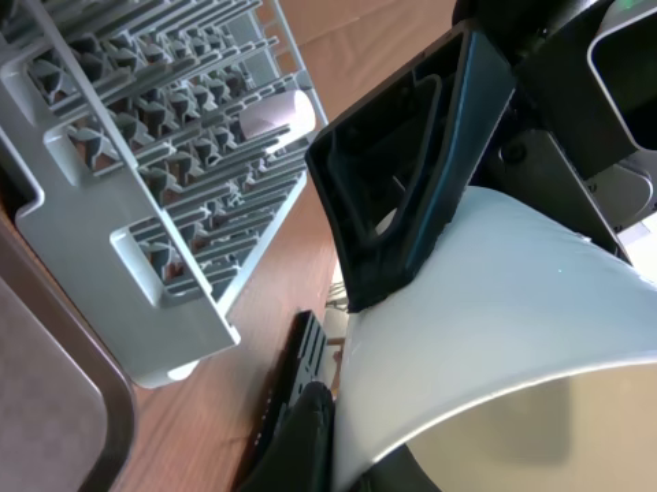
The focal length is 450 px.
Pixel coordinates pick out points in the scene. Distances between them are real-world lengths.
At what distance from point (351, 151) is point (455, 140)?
0.147ft

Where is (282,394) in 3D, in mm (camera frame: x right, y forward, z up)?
(-55, 532, -178)

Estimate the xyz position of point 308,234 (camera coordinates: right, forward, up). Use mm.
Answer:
(-36, 806, 21)

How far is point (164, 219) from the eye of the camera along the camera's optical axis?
28.0 cm

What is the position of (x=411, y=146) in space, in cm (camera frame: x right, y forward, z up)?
(2.5, 13.3, 3.0)

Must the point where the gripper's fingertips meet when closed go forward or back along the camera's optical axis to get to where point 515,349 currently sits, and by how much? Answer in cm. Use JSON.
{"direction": "back", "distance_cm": 4.2}

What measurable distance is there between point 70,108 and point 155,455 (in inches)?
10.25

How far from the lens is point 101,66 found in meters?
0.39

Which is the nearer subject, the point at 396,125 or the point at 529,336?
the point at 529,336

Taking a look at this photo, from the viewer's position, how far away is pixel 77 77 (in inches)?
9.75

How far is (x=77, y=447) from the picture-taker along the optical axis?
289 mm

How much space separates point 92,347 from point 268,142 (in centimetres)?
37.1

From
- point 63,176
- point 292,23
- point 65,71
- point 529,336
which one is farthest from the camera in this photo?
point 292,23

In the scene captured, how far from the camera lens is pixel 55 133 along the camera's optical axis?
0.27 metres

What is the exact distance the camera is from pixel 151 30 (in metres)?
0.49

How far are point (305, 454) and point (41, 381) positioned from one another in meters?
0.29

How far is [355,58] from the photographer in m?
0.84

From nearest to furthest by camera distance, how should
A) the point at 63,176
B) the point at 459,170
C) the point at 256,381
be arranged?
the point at 459,170 < the point at 63,176 < the point at 256,381

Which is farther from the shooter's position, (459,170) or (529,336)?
(459,170)

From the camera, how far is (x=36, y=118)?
262 millimetres

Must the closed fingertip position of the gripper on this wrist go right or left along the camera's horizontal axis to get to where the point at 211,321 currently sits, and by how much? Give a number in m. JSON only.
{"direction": "left", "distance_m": 0.082}

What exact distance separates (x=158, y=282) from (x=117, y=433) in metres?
0.11

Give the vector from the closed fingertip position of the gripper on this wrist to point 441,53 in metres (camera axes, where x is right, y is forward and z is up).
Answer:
(0.030, 0.023, 0.085)

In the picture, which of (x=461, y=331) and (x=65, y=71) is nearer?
(x=461, y=331)

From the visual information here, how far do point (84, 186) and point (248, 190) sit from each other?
1.037ft

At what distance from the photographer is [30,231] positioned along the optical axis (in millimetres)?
291

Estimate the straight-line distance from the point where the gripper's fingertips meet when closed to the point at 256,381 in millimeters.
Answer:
443
